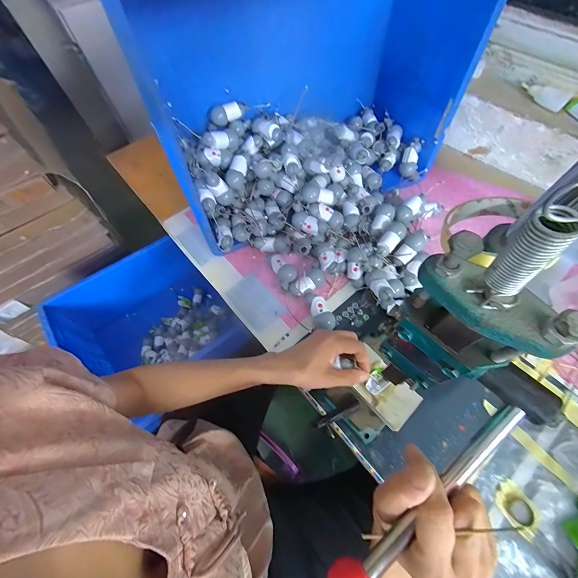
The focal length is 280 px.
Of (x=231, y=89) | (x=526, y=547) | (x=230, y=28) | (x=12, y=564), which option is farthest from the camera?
(x=231, y=89)

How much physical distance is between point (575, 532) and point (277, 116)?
810 millimetres

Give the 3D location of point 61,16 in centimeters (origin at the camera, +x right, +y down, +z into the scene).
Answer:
(-100.2, -120.0, 121.2)

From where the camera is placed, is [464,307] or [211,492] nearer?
[464,307]

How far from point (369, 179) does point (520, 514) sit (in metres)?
0.606

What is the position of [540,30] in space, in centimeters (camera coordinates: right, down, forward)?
(46.5, -47.8, 51.0)

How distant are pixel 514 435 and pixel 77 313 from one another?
1.073 meters

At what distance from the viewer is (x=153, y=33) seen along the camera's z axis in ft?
1.387

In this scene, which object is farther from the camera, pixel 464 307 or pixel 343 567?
pixel 343 567

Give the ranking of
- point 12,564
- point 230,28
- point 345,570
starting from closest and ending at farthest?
point 12,564, point 345,570, point 230,28

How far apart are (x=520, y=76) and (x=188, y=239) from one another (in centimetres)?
73.8

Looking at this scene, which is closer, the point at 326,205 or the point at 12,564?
the point at 12,564

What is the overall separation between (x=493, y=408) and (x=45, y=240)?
1154 millimetres

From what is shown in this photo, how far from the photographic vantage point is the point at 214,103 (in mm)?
557

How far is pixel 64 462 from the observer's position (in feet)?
0.660

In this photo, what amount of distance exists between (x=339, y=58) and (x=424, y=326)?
0.656 m

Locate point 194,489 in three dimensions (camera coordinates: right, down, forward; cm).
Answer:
(-9.2, 19.5, 26.9)

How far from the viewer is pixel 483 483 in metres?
0.378

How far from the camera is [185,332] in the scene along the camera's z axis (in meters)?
0.912

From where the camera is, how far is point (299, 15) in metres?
0.512

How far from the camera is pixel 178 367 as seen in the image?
401mm

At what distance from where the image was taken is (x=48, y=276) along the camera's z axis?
0.904 meters

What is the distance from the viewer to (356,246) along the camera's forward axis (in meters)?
0.521
